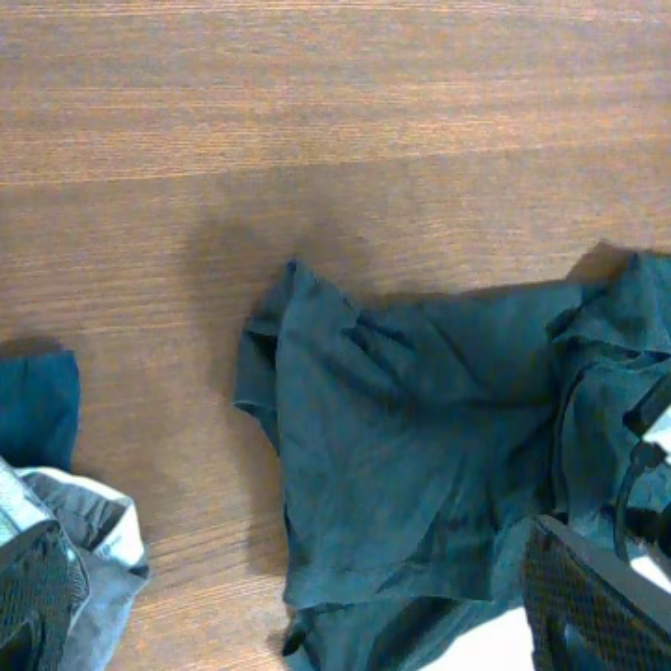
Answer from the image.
**Question:** need to line the fingers up with the dark green-black garment at x=437, y=407, which way, left or right?
**Answer:** Right

**Question:** need to line the fingers up with the dark cloth at x=13, y=394, which way, left or right?
**Answer:** Left

**Question:** need to line the fingers up with the grey garment at x=94, y=511, which way, left or right?
**Answer:** Left

